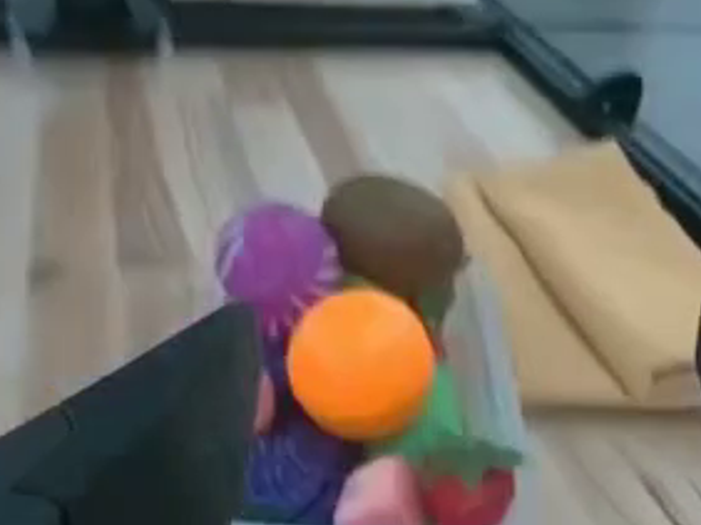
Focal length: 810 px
Q: Would you say the orange is wider than 0.03 metres?
A: yes
Q: Give the depth of the strawberry relative to the camera. Answer in metres.
A: 0.259
Q: Find the distance between the brown kiwi and the camera. Answer in metres.
A: 0.330
